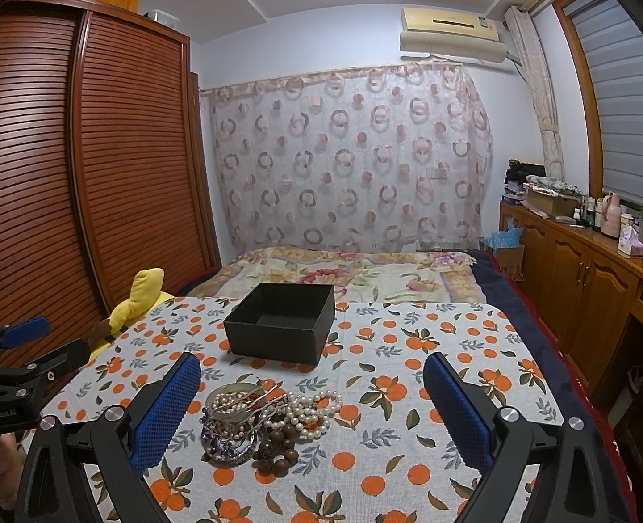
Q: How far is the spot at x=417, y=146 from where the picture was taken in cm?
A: 190 cm
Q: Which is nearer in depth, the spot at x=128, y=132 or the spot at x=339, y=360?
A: the spot at x=339, y=360
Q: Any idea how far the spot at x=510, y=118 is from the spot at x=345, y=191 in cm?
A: 158 cm
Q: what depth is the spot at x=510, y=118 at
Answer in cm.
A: 163 cm
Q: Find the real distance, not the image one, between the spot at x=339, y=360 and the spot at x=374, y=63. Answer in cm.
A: 225 cm
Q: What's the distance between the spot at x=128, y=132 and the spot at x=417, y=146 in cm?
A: 189 cm
